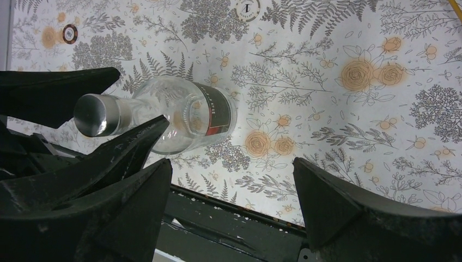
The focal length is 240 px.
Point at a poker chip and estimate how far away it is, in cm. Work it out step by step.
Position in the image: (70, 31)
Endpoints: (70, 24), (70, 43)
Apparent span = 43 - 24 = 19 px
True span ~ 3.8 cm
Depth = focal length * true span / apparent span = 240 * 3.8 / 19 = 48.0 cm
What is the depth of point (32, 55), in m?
0.522
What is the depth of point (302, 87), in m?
0.347
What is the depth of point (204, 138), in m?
0.285
